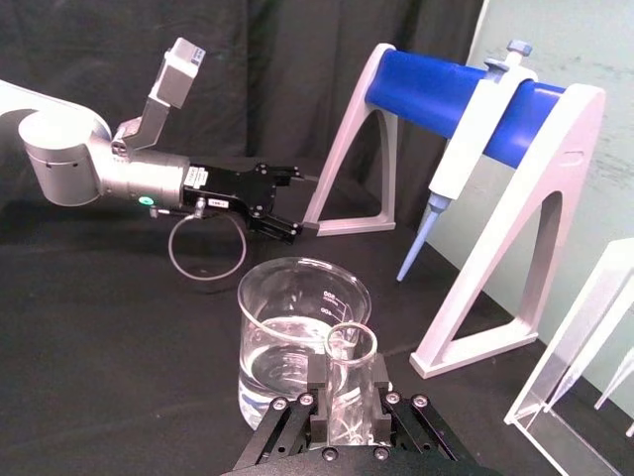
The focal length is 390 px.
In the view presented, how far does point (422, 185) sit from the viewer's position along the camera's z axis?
1.019 metres

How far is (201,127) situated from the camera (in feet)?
2.665

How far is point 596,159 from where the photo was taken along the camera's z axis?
0.657m

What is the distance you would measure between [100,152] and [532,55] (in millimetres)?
781

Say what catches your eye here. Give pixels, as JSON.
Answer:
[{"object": "beaker", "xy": [297, 337]}, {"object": "tube", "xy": [351, 382]}]

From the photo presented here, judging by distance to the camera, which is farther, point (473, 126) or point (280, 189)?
point (280, 189)

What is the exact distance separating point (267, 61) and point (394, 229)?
1.430 ft

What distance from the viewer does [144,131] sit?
0.357 meters

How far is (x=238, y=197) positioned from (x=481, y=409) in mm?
316

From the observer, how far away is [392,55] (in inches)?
18.92

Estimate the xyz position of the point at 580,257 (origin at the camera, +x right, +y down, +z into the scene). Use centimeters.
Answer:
(47.8, 3.4, 70.2)

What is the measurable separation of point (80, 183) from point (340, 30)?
0.621 metres

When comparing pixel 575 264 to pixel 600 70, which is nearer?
pixel 600 70

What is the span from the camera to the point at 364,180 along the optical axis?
1014 mm

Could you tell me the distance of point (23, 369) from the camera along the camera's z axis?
1.083ft

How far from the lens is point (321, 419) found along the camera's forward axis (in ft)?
0.436

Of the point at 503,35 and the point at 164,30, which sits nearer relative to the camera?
the point at 164,30

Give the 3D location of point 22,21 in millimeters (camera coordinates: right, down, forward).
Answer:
(-486, -360, 641)
